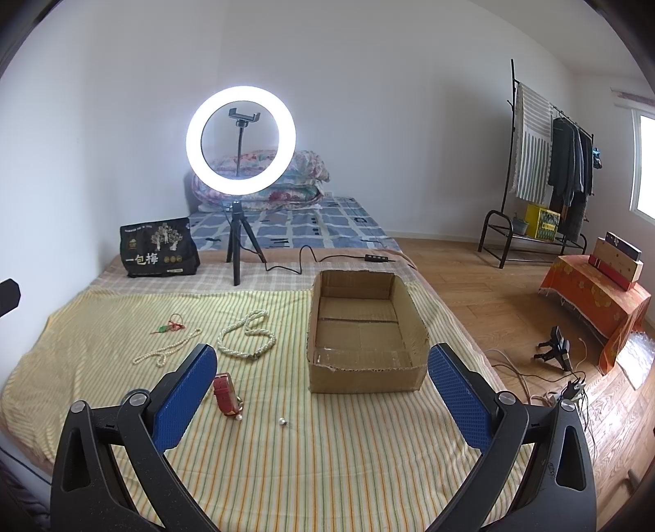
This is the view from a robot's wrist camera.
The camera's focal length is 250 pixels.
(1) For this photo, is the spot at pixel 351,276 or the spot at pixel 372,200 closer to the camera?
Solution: spot at pixel 351,276
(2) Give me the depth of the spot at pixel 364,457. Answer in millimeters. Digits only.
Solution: 235
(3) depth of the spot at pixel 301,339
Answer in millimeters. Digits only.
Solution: 428
